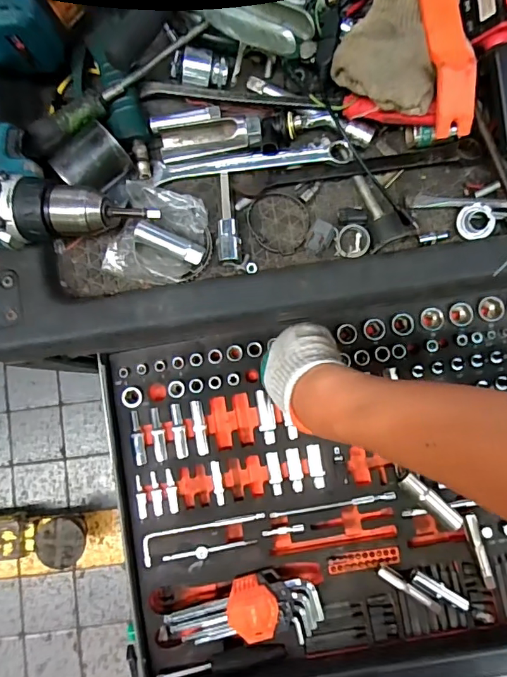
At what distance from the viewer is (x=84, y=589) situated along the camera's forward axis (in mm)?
1287

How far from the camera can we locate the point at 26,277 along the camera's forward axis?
1.350 ft

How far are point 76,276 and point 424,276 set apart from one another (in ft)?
1.02

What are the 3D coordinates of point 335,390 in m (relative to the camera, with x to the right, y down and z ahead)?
(0.067, 0.043, 0.387)

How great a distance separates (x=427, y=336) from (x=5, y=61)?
503 mm

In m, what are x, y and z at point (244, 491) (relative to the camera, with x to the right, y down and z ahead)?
(-0.010, 0.182, 0.563)

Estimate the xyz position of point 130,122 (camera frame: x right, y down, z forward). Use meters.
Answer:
(-0.111, -0.194, 0.426)

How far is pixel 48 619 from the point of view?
49.96 inches

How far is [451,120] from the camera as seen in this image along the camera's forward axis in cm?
38.8

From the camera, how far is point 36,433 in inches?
53.48

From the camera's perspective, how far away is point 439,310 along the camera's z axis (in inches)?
22.33

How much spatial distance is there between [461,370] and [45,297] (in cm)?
46.3

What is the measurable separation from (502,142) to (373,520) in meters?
0.42

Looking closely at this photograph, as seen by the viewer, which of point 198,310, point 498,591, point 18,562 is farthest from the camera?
point 18,562

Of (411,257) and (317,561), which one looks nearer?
(411,257)

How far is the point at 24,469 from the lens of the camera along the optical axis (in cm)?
134.8

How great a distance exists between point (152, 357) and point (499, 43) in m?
0.46

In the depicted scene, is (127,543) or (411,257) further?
(127,543)

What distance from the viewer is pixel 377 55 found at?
0.38 m

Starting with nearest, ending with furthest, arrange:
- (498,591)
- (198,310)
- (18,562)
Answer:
(198,310), (498,591), (18,562)

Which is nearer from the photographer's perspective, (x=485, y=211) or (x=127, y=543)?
(x=485, y=211)

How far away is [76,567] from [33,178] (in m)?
1.22

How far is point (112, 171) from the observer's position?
41.3 cm
